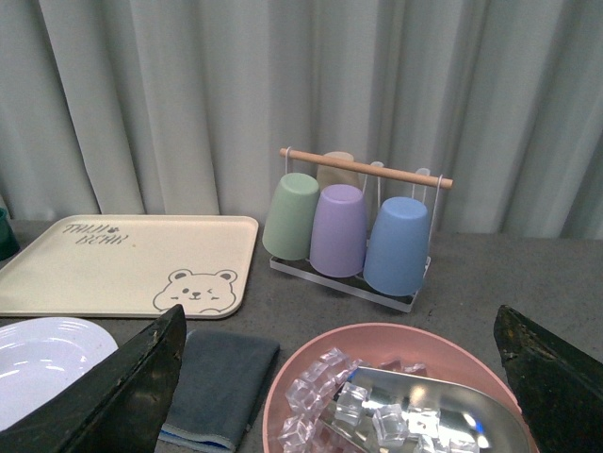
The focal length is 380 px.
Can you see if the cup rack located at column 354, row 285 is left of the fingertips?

no

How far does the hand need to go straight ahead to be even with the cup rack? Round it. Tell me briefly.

Roughly 14 inches.

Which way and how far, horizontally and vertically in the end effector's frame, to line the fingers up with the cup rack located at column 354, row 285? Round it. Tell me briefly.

It's 3 inches right and 11 inches down.

